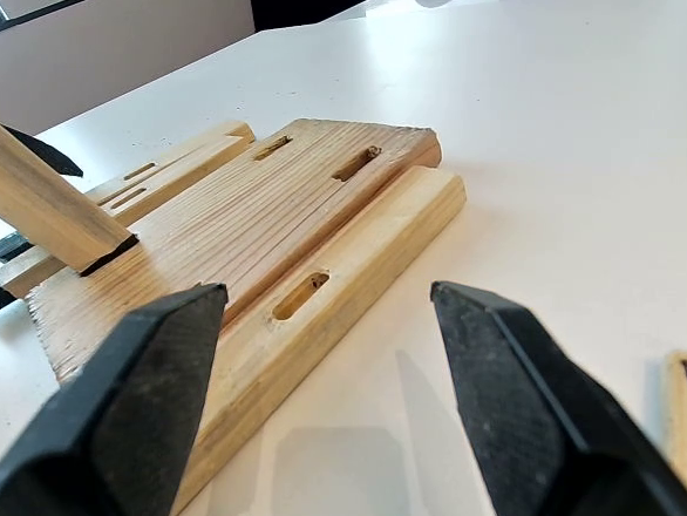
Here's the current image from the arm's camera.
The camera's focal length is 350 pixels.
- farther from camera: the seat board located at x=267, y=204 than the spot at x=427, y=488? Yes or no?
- yes
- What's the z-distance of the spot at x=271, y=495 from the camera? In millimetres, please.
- 114 millimetres
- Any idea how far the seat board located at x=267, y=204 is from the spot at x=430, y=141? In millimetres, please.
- 104 millimetres
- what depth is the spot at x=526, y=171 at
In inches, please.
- 8.1 inches
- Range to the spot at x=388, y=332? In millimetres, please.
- 149 millimetres
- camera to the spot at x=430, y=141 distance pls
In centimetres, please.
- 21.6 centimetres
